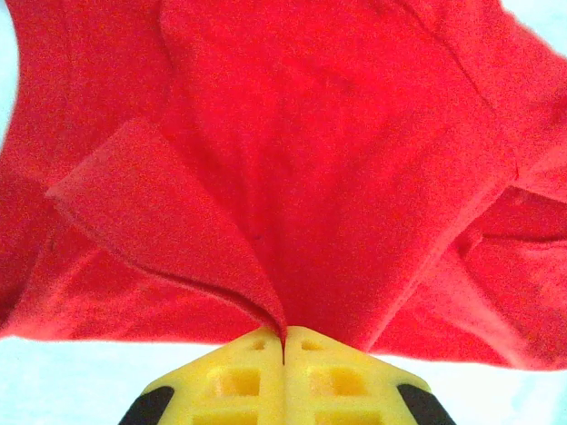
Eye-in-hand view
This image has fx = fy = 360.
Prompt: Point (93,33) — depth? A rough figure will do. Reply in plain English.
Response: From the lens, point (93,33) is about 6 inches away.

Prompt: distance from point (114,116) to point (356,142)? A rough figure will do. Reply in plain English.
Response: The vector from point (114,116) to point (356,142) has a length of 5 inches.

Prompt: Is point (143,387) less than 3 inches from the camera?
Response: no

Prompt: Can you measure point (143,387) to point (455,136)? A rough figure will do. Reply in plain English.
Response: distance from point (143,387) to point (455,136) is roughly 10 inches

Prompt: Which one's nearer, point (114,116) or point (356,142)? Reply in plain English.
Response: From the camera's viewpoint, the closer of point (114,116) and point (356,142) is point (114,116).

Prompt: What's the depth of point (367,275) in this frame? A rough figure will do. Reply in plain English.
Response: Point (367,275) has a depth from the camera of 8 inches.

Prompt: Ranking point (14,113) and point (455,136) by distance from the camera, which comes out farther? Reply in plain English.
Response: Given point (14,113) and point (455,136), the farther one from the lens is point (455,136).

